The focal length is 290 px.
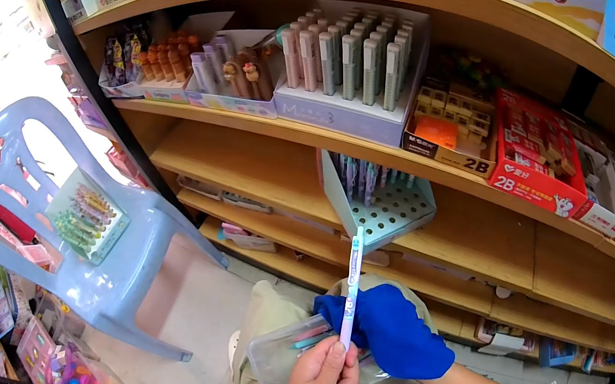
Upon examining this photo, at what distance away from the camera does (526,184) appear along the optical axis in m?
0.249

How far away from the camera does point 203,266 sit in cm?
103.9

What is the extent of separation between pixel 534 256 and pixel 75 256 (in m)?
1.131

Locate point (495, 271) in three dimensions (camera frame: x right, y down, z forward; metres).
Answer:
(0.328, 0.131, 0.411)

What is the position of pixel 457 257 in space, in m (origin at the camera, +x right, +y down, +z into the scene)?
(0.258, 0.108, 0.439)

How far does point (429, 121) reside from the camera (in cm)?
30.9

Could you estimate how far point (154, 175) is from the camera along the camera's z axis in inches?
31.50

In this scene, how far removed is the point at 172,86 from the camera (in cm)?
42.2

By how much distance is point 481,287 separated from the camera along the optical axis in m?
0.565

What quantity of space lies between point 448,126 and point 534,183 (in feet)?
0.401

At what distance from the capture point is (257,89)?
14.56 inches

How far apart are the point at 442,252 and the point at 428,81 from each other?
0.279 meters

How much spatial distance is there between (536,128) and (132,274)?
2.558ft

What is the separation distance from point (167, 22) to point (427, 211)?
0.611 meters

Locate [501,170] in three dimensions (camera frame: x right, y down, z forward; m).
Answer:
(0.207, -0.026, 0.258)

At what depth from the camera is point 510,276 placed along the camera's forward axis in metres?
0.401

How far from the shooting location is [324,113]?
329 millimetres
